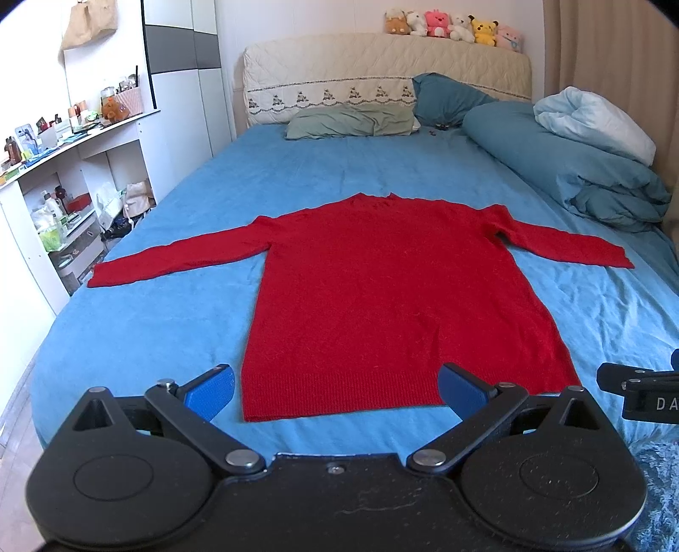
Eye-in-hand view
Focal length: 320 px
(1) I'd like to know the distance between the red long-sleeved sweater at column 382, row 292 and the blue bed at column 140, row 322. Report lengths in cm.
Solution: 39.0
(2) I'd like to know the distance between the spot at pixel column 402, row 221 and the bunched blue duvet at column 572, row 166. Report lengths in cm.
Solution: 52.6
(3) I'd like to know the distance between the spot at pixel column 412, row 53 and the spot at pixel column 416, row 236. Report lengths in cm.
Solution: 159.6
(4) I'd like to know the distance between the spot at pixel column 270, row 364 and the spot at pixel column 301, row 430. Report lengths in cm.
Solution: 9.8
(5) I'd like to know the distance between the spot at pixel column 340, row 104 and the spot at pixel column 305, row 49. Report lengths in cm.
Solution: 44.7
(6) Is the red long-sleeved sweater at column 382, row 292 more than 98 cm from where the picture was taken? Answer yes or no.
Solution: no
